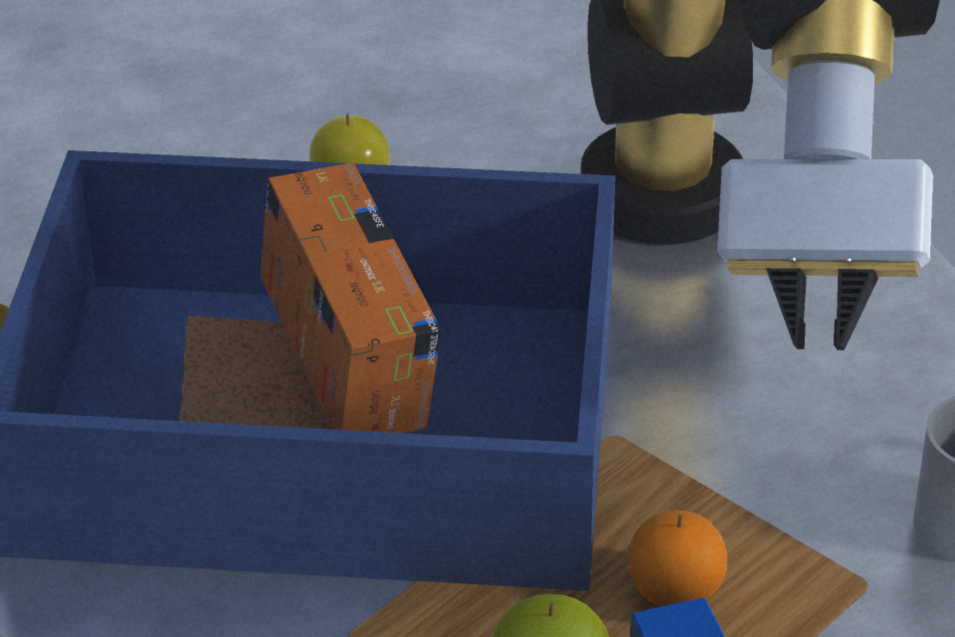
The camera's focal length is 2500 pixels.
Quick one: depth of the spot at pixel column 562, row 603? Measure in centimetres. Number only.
153
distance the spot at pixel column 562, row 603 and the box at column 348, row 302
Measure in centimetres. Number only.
23
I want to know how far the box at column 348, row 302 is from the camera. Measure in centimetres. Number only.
158
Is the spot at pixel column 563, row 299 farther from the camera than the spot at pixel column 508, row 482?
Yes.
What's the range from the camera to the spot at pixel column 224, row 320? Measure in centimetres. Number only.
168
